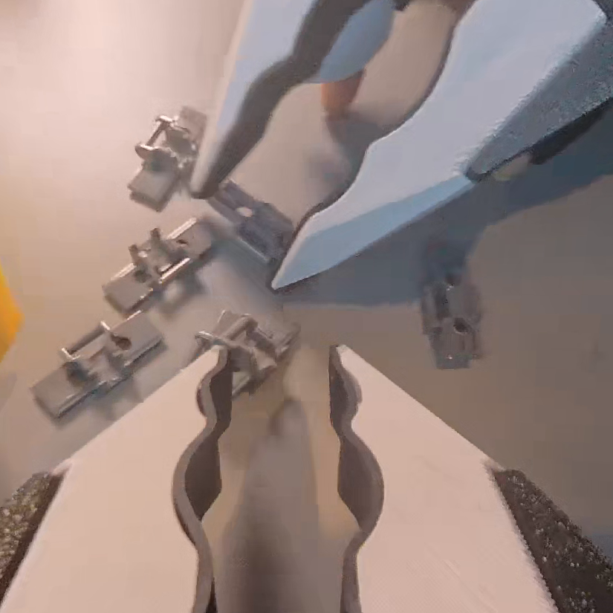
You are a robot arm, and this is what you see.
The distance from the camera to the point at (331, 159) is twenty-two centimetres.
Depth comparison of the point at (551, 140) and the point at (362, 46): the farther is the point at (362, 46).
Between the point at (331, 159) and the point at (143, 579), the distance is seventeen centimetres.
The camera sees the point at (374, 300) at a depth of twenty centimetres.
The camera depth at the point at (143, 579) is seven centimetres.
The point at (88, 261) appears at a camera distance of nineteen centimetres.
